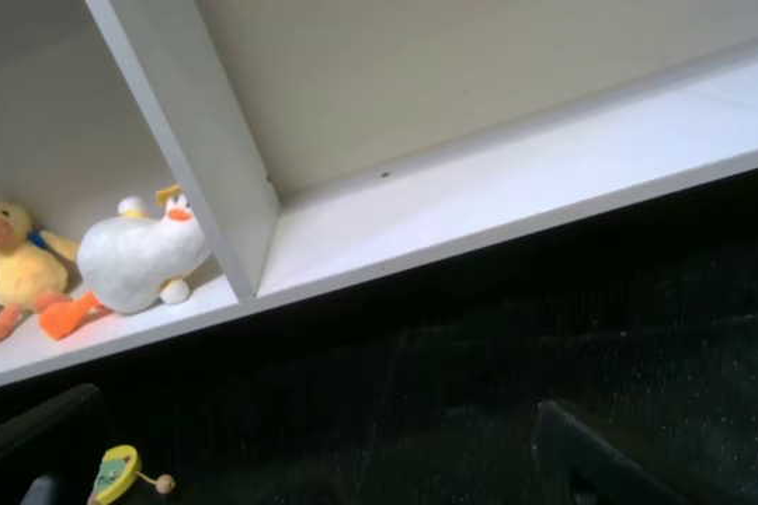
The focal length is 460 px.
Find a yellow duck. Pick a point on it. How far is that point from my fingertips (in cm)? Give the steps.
Where the fingertips would meet: pixel (327, 398), depth ≈ 9.9 cm
Yellow duck: pixel (24, 272), depth ≈ 42.5 cm
Ahead = object depth − fingertip depth = 42.5 − 9.9 = 32.6 cm
Right of the fingertips ≈ -28.1 cm
Down from the fingertips ≈ -1.6 cm
Total distance = √(ahead² + right² + down²) = √(32.6² + (-28.1)² + (-1.6)²) = 43.1 cm
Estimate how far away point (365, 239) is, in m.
0.338
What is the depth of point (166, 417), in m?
0.388
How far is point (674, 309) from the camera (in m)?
0.296
